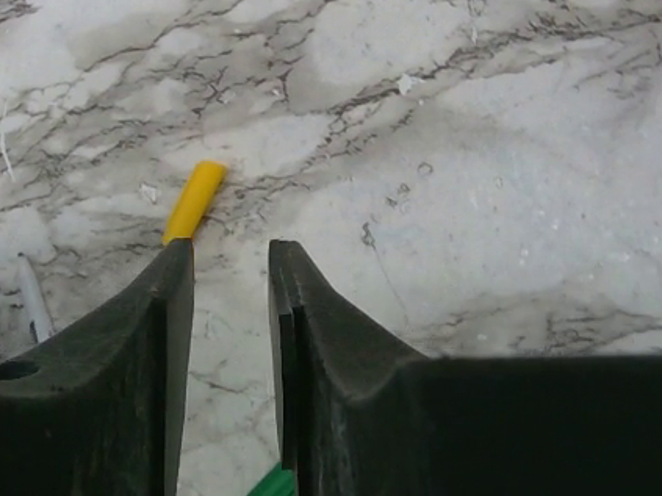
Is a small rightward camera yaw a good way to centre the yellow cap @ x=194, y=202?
no

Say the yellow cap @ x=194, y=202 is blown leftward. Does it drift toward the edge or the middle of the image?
the edge

